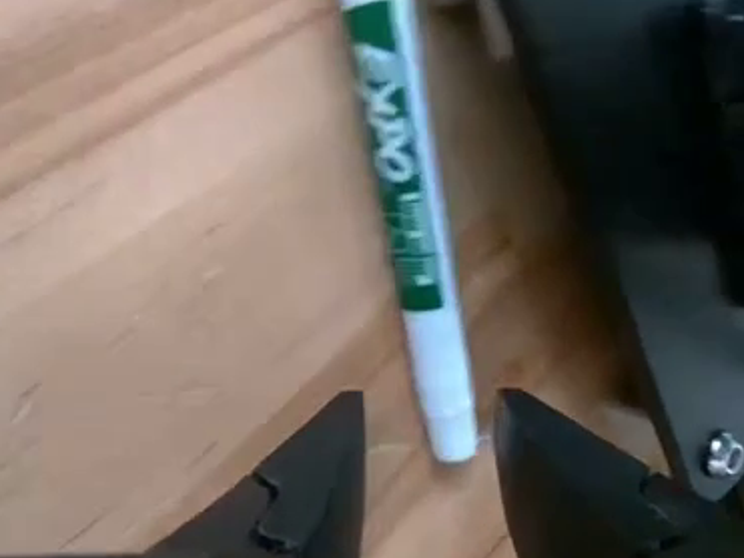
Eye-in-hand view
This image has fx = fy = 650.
Query: Relative to the gripper's current aim, how far over and up or down is the dark metal bracket near (634, 183) in centimeters? Count right and up as positive.
Result: (3.7, 3.5)
